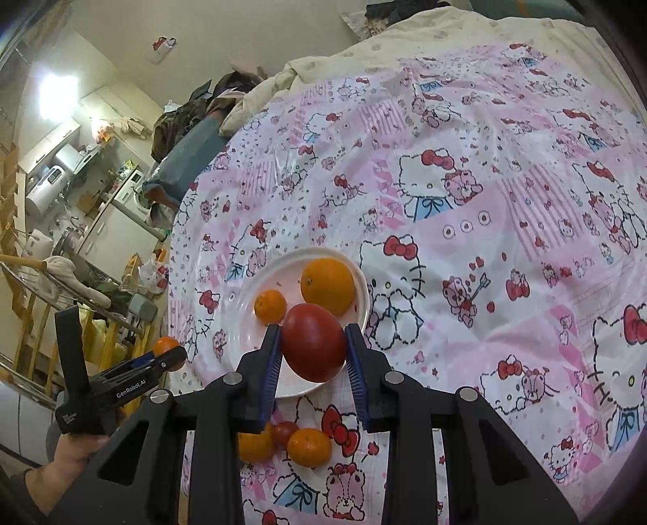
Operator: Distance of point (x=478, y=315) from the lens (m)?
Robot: 0.20 m
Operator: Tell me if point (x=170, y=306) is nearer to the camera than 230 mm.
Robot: no
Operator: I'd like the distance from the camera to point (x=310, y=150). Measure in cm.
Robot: 48 cm
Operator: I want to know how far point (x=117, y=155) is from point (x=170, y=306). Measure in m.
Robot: 2.93 m
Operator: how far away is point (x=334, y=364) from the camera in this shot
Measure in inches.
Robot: 4 in
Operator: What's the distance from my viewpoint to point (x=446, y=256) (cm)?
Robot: 23 cm
